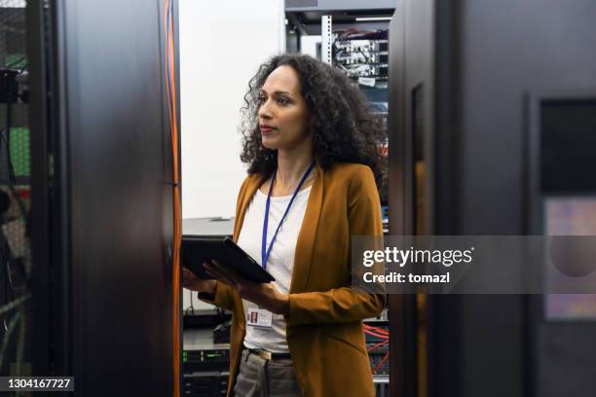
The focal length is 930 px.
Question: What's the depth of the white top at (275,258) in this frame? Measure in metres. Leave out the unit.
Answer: 2.3

